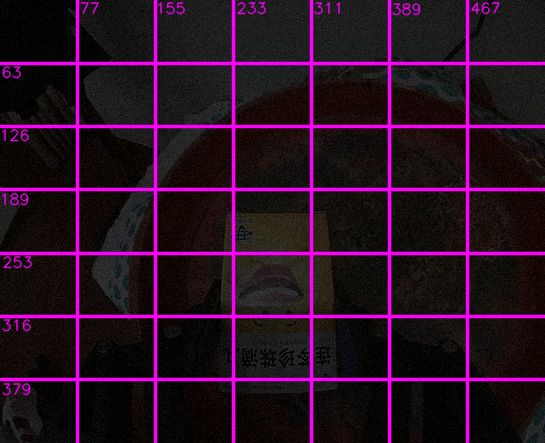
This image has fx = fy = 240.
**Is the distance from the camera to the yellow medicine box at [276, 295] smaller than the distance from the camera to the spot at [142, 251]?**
yes

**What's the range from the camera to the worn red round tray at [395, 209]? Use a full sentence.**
The depth of the worn red round tray at [395, 209] is 16.3 centimetres.

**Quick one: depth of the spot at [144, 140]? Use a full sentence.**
Relative to the camera, the spot at [144, 140] sits at a depth of 107.9 centimetres.

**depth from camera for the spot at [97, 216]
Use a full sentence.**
The distance from the camera to the spot at [97, 216] is 110.5 centimetres.

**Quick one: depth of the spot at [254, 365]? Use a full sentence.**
From the lens, the spot at [254, 365] is about 9.2 centimetres away.

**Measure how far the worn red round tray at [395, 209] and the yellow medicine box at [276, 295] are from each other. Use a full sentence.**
Measured point to point, the worn red round tray at [395, 209] and the yellow medicine box at [276, 295] are 11.5 centimetres apart.

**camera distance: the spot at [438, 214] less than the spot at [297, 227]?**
no

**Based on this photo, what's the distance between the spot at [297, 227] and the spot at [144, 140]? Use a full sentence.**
The spot at [144, 140] lies at a distance from the spot at [297, 227] of about 125.6 centimetres.

